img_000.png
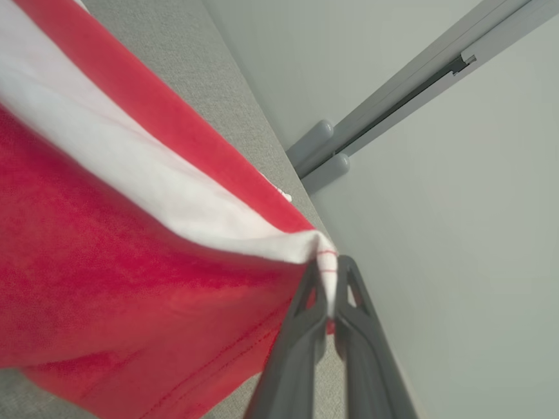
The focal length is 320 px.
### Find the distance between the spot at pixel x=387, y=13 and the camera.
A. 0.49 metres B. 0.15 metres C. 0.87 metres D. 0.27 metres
A

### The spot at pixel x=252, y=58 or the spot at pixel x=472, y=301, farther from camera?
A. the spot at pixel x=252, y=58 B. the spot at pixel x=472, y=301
A

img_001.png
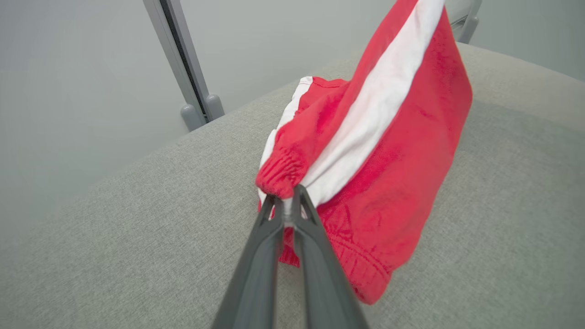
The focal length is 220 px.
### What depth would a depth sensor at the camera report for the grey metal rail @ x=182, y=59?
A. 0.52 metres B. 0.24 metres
A

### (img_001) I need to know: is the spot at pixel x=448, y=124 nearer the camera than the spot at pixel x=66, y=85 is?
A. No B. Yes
B

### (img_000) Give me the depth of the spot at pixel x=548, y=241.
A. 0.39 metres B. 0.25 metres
A

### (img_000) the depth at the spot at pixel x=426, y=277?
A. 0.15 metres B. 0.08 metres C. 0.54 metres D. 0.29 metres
C

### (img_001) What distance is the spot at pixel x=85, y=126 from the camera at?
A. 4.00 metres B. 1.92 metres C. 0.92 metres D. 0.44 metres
D

